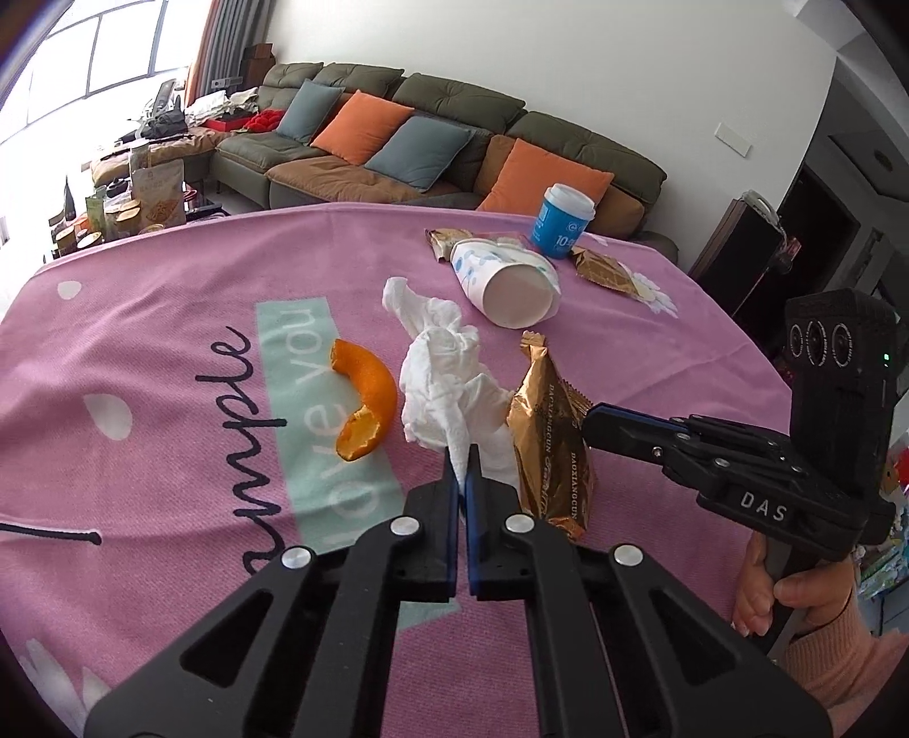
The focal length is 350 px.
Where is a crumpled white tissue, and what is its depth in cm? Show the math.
Pixel: (449, 369)
Edge pixels: (401, 391), (494, 378)
Apparent size = sqrt((494 - 401)^2 + (391 - 378)^2) = 94 px
Real size ≈ 3.6 cm
Distance = focal length * real size / apparent size = 350 * 3.6 / 94 = 13.4 cm
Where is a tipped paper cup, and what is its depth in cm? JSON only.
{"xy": [506, 279], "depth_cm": 20.3}
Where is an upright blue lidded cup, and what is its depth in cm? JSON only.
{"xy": [560, 222], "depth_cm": 31.5}
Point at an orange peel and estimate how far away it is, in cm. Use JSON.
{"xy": [364, 409], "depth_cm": 13.7}
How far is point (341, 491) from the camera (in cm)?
12.7
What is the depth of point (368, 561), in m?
0.062
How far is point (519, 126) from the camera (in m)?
1.175
